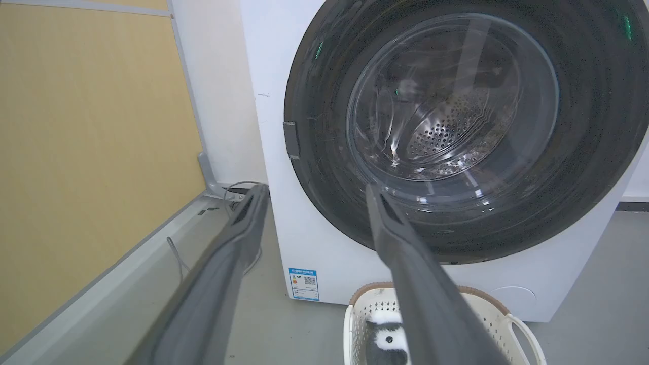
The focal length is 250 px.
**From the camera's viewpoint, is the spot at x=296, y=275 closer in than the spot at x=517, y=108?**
no

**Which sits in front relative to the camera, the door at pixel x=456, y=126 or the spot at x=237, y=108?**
The door at pixel x=456, y=126 is nearer.

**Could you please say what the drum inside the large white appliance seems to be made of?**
The drum seems to be made of metal.

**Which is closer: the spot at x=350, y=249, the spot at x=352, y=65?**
the spot at x=352, y=65

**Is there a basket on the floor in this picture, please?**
Yes, there is a basket on the floor.

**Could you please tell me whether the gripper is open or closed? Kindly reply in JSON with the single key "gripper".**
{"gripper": "open"}

